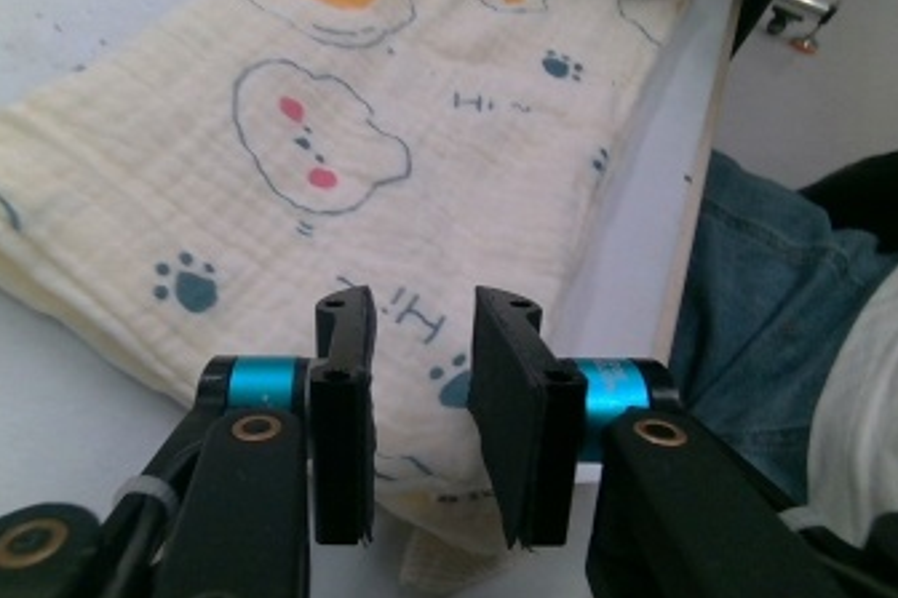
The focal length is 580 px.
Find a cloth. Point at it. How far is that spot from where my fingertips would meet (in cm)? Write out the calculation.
Where the fingertips would meet: pixel (415, 348), depth ~ 11.4 cm
Cloth: pixel (330, 140), depth ~ 17.5 cm
Forward = object depth - fingertip depth = 17.5 - 11.4 = 6.1 cm
Right of the fingertips ~ -2.1 cm
Down from the fingertips ~ -5.9 cm
Total distance = sqrt(forward**2 + right**2 + down**2) = sqrt(6.1**2 + (-2.1)**2 + (-5.9)**2) = 8.7 cm
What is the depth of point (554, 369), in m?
0.077
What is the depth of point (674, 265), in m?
0.176
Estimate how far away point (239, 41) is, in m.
0.176
